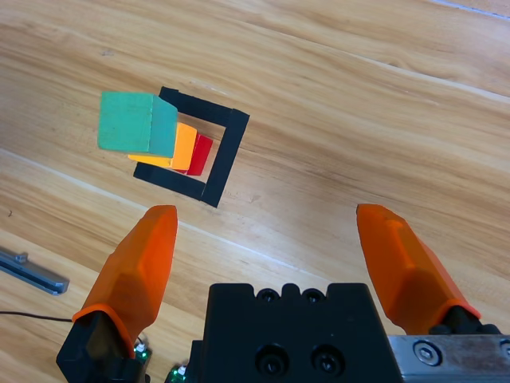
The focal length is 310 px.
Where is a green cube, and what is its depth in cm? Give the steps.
Position in the image: (137, 121)
Opposite edges: (100, 119), (175, 127)
Size in pixels = sqrt((175 - 100)**2 + (127 - 119)**2) = 75 px
Actual size ~ 5.3 cm
Distance = focal length * actual size / size in pixels = 310 * 5.3 / 75 = 21.9 cm
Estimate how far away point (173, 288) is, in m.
0.341
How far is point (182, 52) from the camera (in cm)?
33.1
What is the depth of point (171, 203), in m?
0.338
